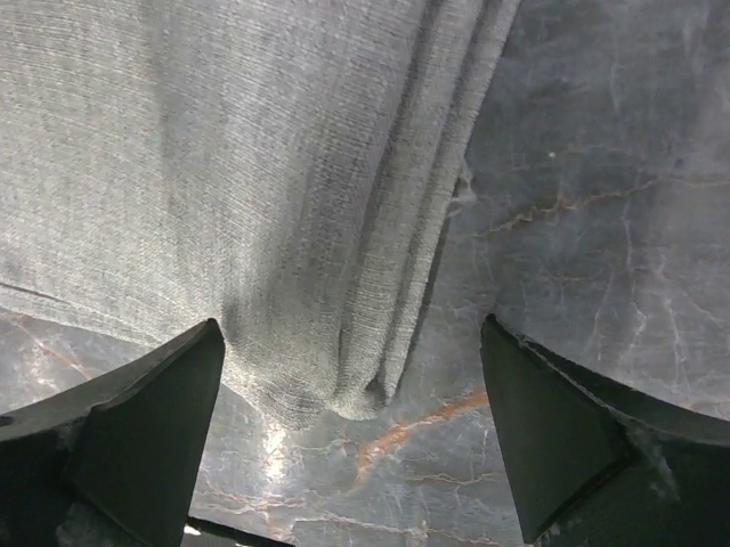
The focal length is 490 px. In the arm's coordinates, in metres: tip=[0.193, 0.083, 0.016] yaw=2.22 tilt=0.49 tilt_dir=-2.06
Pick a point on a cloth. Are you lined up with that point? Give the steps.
Cloth: pixel (165, 164)
Spot straight below the gripper: (354, 325)
Error right in the image ≈ -0.056 m
Error up in the image ≈ 0.047 m
Image right, in the arm's axes = (cos(yaw), sin(yaw)) = (cos(2.22), sin(2.22)) = (-0.605, 0.797)
Image up, in the arm's axes = (-sin(yaw), cos(yaw)) = (-0.797, -0.605)
Move = error right × image right + error up × image up = -0.056 × (-0.605, 0.797) + 0.047 × (-0.797, -0.605) = (-0.004, -0.073) m
New position = tip + move = (0.193, 0.083) + (-0.004, -0.073) = (0.189, 0.010) m
Distance to move = √((-0.004)² + (-0.073)²) = 0.073 m
Lined up (within 0.02 m)? 0.073 ≥ 0.02, so no
